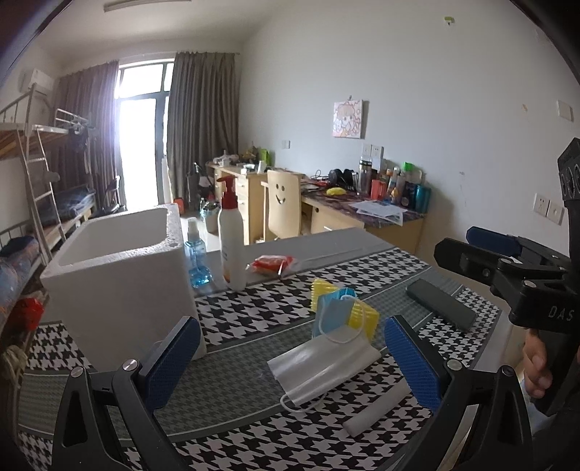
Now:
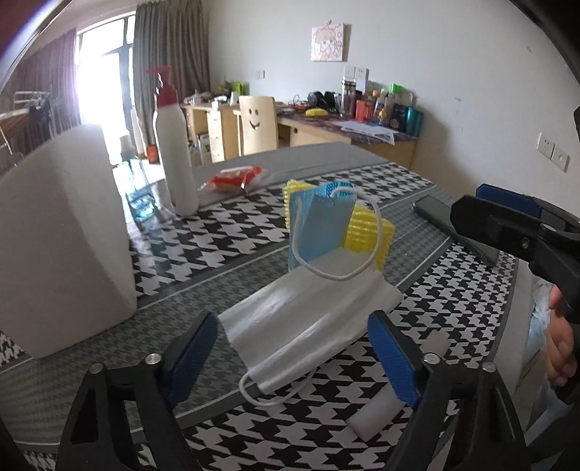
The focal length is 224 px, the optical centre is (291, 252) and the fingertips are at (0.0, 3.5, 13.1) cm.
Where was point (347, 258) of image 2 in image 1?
[349, 331]
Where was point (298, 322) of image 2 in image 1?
[317, 367]
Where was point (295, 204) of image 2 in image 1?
[321, 302]
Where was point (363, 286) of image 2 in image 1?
[356, 348]
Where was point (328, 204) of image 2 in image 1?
[339, 303]
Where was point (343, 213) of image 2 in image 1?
[347, 306]
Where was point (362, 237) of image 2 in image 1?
[359, 318]
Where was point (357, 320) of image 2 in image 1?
[352, 366]
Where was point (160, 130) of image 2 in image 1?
[225, 226]
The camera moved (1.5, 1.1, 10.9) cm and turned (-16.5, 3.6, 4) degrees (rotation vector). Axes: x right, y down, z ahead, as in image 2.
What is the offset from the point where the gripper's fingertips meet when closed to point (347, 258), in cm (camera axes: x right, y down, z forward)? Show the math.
Same point in image 1: (349, 331)
Lens distortion: too large to triangulate
Estimated depth ≈ 15.3 cm
Right of the camera = (x − centre x) × depth ÷ focal length = (347 − 291) × 15.3 ÷ 224 = 3.8 cm
Down from the camera = (y − centre y) × depth ÷ focal length = (258 − 252) × 15.3 ÷ 224 = 0.4 cm
Offset = (right, down, depth) − fingertips = (3.8, 0.4, 15.3) − (0.0, 3.5, 13.1) = (3.8, -3.1, 2.2) cm
Would closing now pinch that exact spot? no
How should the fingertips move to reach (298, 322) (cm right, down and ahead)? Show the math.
Same point in image 1: (317, 367)
Lens distortion: too large to triangulate
Estimated depth ≈ 12.9 cm
Right of the camera ≈ 0.4 cm
Down from the camera ≈ 4.2 cm
Offset = (right, down, depth) − fingertips = (0.4, 4.2, 12.9) − (0.0, 3.5, 13.1) = (0.4, 0.7, -0.2) cm
Would closing now pinch that exact spot? yes
